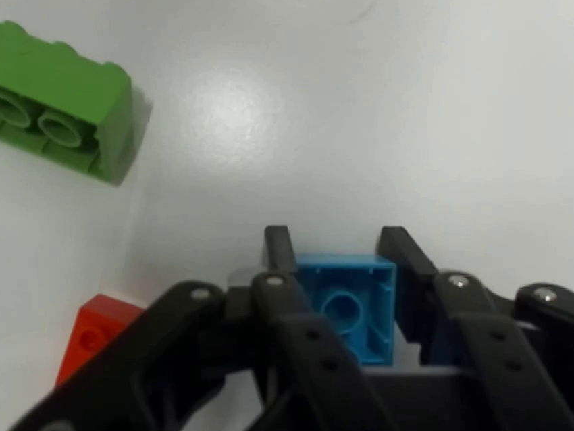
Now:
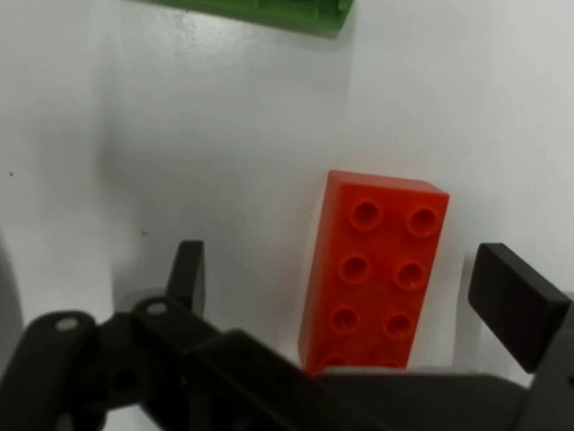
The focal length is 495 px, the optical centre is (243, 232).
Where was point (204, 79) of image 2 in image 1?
[4, 198]
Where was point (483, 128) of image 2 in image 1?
hidden
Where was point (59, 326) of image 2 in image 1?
on the gripper
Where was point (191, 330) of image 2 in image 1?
on the gripper
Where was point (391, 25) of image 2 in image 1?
[161, 185]
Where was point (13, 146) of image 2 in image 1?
out of view
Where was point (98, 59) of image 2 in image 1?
out of view
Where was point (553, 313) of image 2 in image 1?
on the gripper
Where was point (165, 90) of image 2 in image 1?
out of view
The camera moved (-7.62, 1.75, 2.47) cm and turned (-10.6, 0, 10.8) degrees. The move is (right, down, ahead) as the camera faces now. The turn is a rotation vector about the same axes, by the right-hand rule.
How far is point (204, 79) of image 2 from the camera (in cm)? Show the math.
Match in image 1: (4, 198)
Lens distortion: small
Without the rotation = (4, 198) rotated by (10.6, 0, -10.8) degrees = (-12, 151)
Disparity in x = -12 - 204 = -216 px
Pixels from centre = -12 - 243 = -255 px
Depth = (focal length * move right - pixels from centre * move ahead) / disparity = (495 * (-7.62) - (-255) * 2.47) / (-216) = (-3771.9 - (-629.85)) / (-216) = -3142.05 / (-216) = 14.5 cm
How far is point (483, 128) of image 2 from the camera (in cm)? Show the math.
Match in image 1: hidden, so can't triangulate
Estimated depth ~ 14.8 cm
